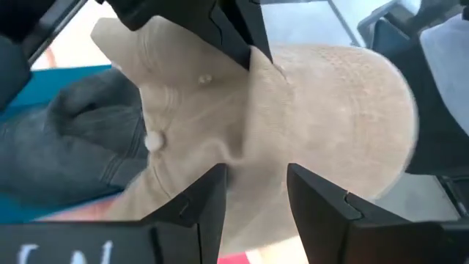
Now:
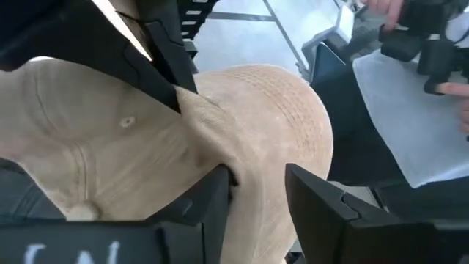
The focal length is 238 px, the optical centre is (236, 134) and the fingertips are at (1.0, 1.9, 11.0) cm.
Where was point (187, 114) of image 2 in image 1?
[253, 74]
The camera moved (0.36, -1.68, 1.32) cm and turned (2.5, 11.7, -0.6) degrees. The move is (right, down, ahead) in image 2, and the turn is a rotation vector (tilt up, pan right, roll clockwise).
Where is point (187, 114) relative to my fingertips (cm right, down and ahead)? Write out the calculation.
Same point in image 1: (253, 74)
Lens distortion: small
Corrected for the turn = (253, 74) rotated by (-2.5, -11.7, 0.6) degrees = (205, 85)
Shift in y = 85 − 114 = -29 px
Pixels from centre = 85 − 134 = -49 px
Depth = (focal length × move down − pixels from centre × move ahead) / shift = (238 × (-1.68) − (-49) × 1.32) / (-29) = (-399.84 − (-64.68)) / (-29) = -335.16 / (-29) = 11.6 cm
Right of the camera = (x − centre x) × depth / focal length = (187 − 236) × 11.6 / 238 = -2.4 cm
Down from the camera = (y − centre y) × depth / focal length = (114 − 134) × 11.6 / 238 = -1.0 cm
Offset = (right, down, depth) − fingertips = (-2.4, -1.0, 11.6) − (1.0, 1.9, 11.0) = (-3.4, -2.9, 0.6) cm
Would the fingertips close on that exact spot? no
